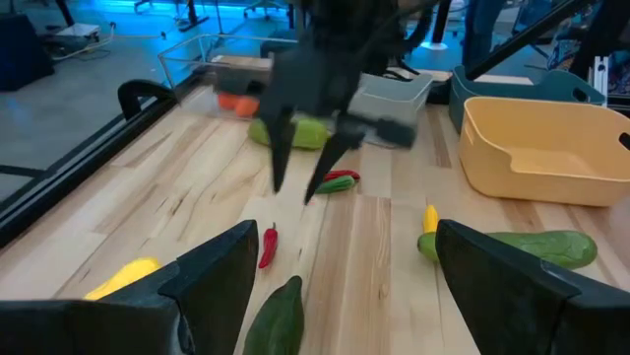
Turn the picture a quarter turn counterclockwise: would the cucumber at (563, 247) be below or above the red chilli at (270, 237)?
above
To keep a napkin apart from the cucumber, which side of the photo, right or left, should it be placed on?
left
